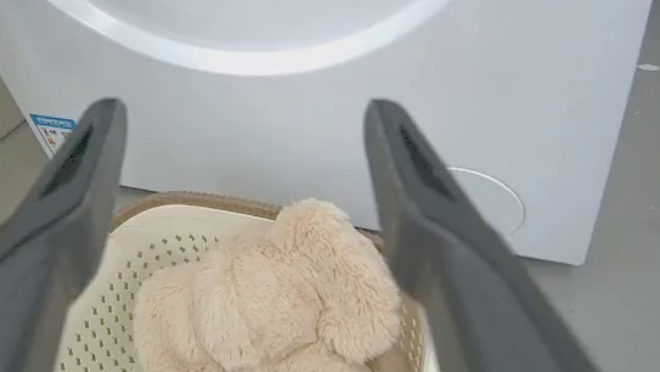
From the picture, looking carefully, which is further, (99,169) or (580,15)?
(580,15)

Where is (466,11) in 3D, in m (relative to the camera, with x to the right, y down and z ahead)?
(0.095, -0.123, 0.425)

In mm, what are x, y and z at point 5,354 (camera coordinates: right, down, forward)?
(-34, 18, 63)

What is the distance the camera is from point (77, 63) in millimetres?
575

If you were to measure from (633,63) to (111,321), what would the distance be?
1.531 ft

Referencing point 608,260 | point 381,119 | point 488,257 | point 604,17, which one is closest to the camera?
point 488,257

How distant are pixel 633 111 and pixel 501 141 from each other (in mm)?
343

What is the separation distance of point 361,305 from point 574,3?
255 millimetres

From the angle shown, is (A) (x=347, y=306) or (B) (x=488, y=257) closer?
(B) (x=488, y=257)

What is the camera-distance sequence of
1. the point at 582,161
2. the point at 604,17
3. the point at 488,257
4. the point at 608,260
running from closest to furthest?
1. the point at 488,257
2. the point at 604,17
3. the point at 582,161
4. the point at 608,260

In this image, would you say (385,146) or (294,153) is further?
(294,153)

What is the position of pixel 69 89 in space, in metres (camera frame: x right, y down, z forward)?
(-0.281, -0.102, 0.610)

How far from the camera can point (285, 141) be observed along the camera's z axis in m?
0.579

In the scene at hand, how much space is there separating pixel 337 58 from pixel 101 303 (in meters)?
0.296

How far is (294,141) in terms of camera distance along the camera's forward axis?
0.577m

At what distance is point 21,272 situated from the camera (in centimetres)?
7.1

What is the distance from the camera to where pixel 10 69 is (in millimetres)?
610

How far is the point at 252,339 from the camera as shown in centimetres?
46.2

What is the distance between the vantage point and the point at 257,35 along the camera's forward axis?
508 mm

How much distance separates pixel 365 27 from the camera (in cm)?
47.3

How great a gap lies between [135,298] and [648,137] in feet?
1.952

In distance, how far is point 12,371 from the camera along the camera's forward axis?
6.3 centimetres
